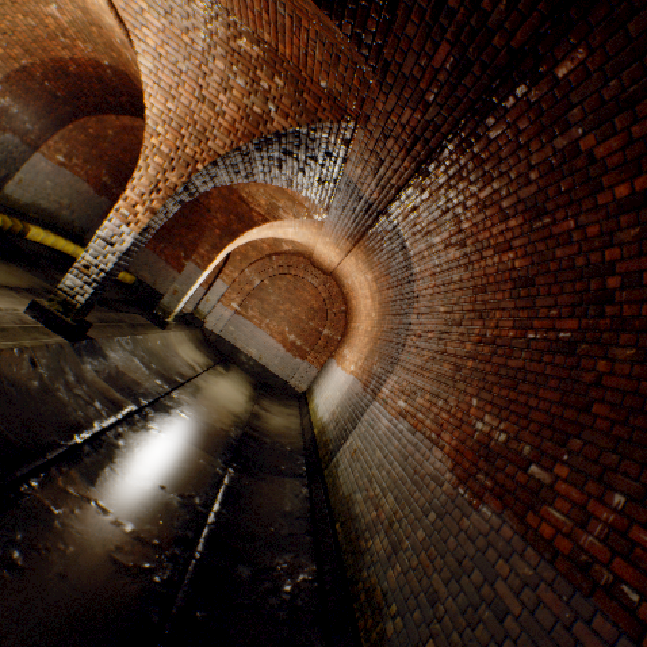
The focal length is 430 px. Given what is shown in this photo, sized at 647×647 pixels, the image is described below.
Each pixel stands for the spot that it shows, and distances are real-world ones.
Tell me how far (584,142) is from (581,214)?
482 millimetres

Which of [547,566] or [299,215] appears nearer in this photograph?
[547,566]

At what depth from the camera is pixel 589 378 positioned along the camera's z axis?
284 cm

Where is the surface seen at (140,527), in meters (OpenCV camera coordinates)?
(-1.83, 2.04, 4.42)

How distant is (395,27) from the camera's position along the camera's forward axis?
3196 millimetres

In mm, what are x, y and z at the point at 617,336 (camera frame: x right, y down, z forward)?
(1893, 83, 2669)

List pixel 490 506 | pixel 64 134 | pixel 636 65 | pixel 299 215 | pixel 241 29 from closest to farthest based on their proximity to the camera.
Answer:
pixel 636 65 → pixel 490 506 → pixel 241 29 → pixel 299 215 → pixel 64 134

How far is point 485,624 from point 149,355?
27.0 feet

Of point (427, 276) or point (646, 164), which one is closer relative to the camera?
point (646, 164)

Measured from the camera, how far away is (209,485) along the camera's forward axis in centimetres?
619

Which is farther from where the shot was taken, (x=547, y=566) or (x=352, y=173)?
(x=352, y=173)

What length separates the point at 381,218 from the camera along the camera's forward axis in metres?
7.29

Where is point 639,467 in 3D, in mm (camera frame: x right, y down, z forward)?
(1702, 777, 2213)

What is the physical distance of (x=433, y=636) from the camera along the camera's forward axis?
2.87m

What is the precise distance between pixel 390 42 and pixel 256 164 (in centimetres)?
386

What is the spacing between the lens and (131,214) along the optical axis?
21.4 feet

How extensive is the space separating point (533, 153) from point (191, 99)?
4.65 m

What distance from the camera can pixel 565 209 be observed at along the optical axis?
313cm

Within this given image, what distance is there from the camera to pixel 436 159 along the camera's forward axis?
14.9 ft

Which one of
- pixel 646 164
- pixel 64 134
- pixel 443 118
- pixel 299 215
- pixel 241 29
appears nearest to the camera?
pixel 646 164

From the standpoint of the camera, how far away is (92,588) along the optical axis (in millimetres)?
3405

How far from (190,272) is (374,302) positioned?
483cm

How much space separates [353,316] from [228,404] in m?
5.32
